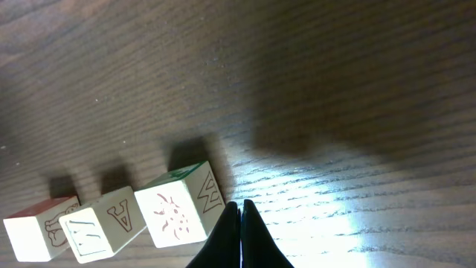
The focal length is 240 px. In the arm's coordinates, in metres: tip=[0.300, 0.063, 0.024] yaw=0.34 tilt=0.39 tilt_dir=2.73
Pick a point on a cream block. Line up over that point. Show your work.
Cream block: at (178, 205)
Going straight down, the gripper lands at: (254, 188)
Offset right in the picture ≈ -0.029 m
Offset up in the picture ≈ 0.000 m
Picture right, in the arm's axes = (cos(yaw), sin(yaw)) = (cos(0.34), sin(0.34)) = (0.943, 0.333)
Picture up, in the arm's axes = (-sin(yaw), cos(yaw)) = (-0.333, 0.943)
Move = offset right × picture right + offset up × picture up = -0.029 × (0.943, 0.333) + 0.000 × (-0.333, 0.943) = (-0.027, -0.010) m
Target = tip + move = (0.300, 0.063) + (-0.027, -0.010) = (0.273, 0.053) m
Distance to move = √((-0.027)² + (-0.010)²) = 0.029 m
Lined up to begin with (within 0.02 m)? 0.029 ≥ 0.02, so no
